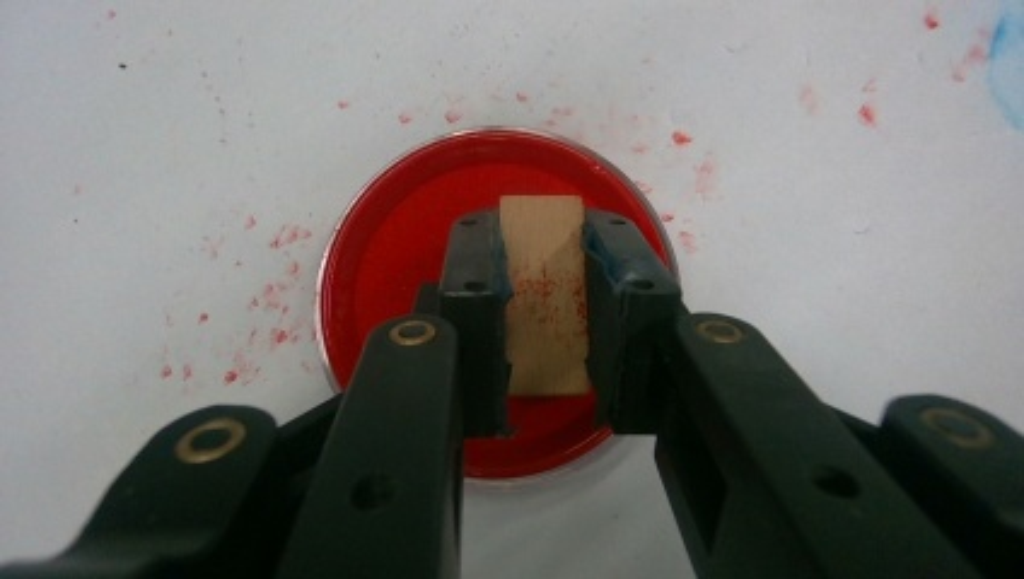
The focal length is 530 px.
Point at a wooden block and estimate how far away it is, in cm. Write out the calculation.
Location: (542, 220)
Endpoints: (541, 197), (548, 395)
Size in the image = √((548 - 541)² + (395 - 197)²) = 198 px
Real size ≈ 3.8 cm
Depth = focal length × real size / size in the image = 530 × 3.8 / 198 = 10.2 cm
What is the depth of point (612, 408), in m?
0.088
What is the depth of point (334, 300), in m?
0.114
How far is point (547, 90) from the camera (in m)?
0.134
